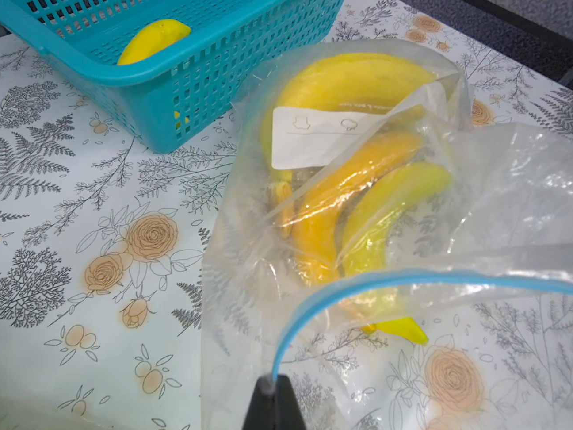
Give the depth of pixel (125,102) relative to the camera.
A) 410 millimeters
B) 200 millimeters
B

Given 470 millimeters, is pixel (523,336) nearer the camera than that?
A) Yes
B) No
A

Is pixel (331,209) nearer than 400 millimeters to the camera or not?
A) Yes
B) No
A

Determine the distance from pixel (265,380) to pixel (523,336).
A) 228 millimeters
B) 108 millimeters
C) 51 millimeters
A

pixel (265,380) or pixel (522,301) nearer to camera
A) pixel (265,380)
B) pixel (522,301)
A

